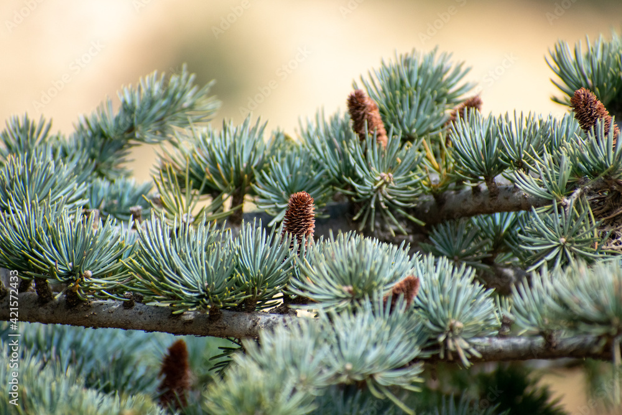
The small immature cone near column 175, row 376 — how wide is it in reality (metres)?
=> That'd be about 0.019 metres.
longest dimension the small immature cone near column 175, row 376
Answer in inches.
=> Maybe 1.6 inches.
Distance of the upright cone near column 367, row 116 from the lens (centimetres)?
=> The upright cone near column 367, row 116 sits about 49.7 centimetres away.
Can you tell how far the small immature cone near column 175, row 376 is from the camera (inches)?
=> About 18.3 inches.
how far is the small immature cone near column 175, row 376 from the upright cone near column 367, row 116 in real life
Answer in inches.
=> About 7.8 inches, straight-line.
